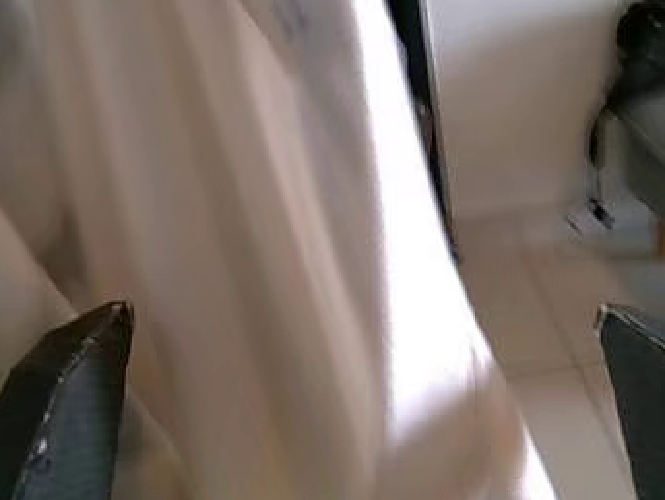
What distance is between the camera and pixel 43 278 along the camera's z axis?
0.104m

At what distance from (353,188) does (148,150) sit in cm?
3.2

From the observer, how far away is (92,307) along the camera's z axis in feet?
0.352

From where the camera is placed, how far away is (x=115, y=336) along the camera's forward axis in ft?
0.319

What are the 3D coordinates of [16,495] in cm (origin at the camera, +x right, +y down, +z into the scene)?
(-2.9, 2.3, 7.1)

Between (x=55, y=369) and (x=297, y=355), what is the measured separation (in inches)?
1.21

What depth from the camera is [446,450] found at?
0.339ft

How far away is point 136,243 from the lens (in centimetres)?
11.3

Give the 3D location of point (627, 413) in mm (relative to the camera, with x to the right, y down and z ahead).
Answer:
(41, 22, 108)

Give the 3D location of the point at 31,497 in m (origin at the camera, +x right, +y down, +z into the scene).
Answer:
(-0.029, 0.024, 0.073)

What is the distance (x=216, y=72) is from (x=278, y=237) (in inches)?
0.91

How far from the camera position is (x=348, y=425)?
99mm

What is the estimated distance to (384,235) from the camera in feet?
0.309

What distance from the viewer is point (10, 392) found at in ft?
0.266

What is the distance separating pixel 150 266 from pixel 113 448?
2.8cm

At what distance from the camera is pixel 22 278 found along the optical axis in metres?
0.101

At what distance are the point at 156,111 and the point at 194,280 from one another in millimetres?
25
